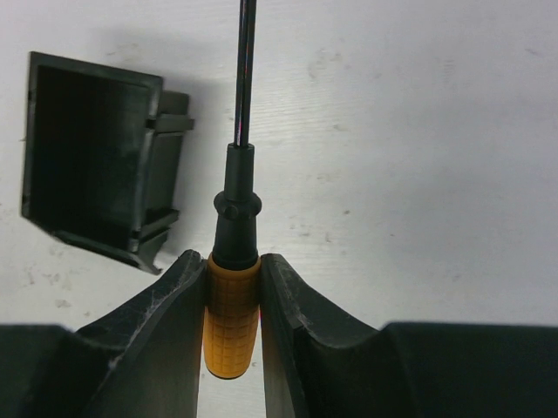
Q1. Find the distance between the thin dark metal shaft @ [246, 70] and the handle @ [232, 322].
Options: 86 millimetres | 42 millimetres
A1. 86 millimetres

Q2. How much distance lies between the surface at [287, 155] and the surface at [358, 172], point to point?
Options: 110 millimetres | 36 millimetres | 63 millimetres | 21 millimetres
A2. 63 millimetres

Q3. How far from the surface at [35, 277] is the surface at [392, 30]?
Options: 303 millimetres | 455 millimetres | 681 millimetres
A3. 455 millimetres

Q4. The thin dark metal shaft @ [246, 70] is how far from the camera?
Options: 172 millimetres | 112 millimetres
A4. 112 millimetres

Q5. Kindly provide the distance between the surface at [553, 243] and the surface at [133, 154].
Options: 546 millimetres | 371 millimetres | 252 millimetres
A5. 371 millimetres

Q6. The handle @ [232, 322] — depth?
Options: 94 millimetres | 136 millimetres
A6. 136 millimetres

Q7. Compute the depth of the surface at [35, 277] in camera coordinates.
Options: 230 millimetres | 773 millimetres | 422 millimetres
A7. 422 millimetres

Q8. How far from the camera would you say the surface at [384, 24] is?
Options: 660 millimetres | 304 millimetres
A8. 304 millimetres

